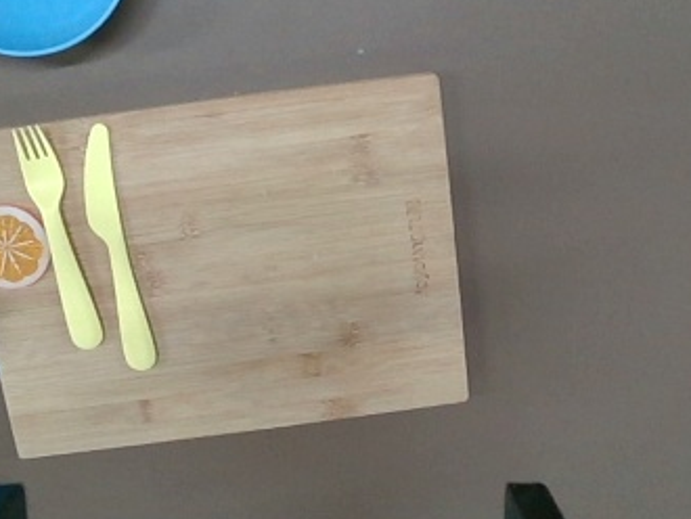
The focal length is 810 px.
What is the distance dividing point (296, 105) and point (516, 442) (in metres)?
0.301

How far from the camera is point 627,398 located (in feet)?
2.034

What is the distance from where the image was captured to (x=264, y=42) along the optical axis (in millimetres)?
532

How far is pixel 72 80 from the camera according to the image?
53.0 centimetres

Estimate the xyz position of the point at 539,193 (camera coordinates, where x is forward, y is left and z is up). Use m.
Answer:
(0.573, -0.136, 0.047)

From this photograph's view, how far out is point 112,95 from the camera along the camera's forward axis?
53.4 centimetres

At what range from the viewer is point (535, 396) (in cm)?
61.4

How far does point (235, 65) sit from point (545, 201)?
235 mm

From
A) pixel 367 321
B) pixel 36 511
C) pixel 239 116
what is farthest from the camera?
pixel 36 511

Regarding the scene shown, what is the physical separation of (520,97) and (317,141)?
14.3 cm

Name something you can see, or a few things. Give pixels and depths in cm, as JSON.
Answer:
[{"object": "cutting board", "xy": [250, 250], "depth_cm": 55.7}]

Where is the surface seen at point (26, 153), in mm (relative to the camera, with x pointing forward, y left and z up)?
(526, 212, 70)

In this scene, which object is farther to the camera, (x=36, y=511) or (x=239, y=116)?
(x=36, y=511)

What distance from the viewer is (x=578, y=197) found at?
57.6cm

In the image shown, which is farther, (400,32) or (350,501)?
(350,501)

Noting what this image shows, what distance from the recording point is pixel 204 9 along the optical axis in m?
0.524

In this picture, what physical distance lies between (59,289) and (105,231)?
5.2 centimetres

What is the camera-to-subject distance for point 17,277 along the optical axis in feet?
1.797
